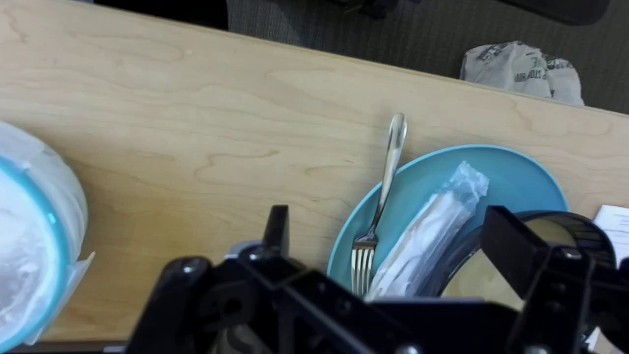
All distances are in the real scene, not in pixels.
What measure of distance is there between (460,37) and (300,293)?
134.7cm

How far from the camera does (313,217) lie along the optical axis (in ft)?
1.10

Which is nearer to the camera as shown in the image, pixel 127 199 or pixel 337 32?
pixel 127 199

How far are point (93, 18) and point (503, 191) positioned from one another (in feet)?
1.25

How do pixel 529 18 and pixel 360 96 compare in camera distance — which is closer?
pixel 360 96

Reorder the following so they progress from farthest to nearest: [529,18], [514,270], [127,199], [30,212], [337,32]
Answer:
[529,18] → [337,32] → [127,199] → [30,212] → [514,270]

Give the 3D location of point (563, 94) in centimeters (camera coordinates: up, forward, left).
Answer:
(27.3, 117.8, -80.2)

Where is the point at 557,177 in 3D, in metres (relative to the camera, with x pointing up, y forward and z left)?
(0.001, 0.376, -0.250)

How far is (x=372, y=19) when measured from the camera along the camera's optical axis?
116.5cm

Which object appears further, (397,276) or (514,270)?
(397,276)

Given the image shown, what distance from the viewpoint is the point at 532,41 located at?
4.183ft

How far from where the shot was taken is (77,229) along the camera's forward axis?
224mm

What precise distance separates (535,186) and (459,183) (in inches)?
3.51

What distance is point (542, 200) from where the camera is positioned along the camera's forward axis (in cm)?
37.0

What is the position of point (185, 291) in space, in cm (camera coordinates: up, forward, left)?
(-3.0, 9.6, 3.5)

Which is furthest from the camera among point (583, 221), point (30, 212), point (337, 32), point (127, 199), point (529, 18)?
point (529, 18)

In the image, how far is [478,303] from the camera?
0.316 ft

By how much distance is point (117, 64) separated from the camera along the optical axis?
26.4 centimetres

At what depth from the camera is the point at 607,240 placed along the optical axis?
1.094ft

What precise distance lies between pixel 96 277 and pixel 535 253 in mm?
331

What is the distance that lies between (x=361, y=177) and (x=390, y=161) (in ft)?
0.10

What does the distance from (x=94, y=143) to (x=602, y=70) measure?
1.68 meters

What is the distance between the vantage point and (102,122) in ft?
0.90
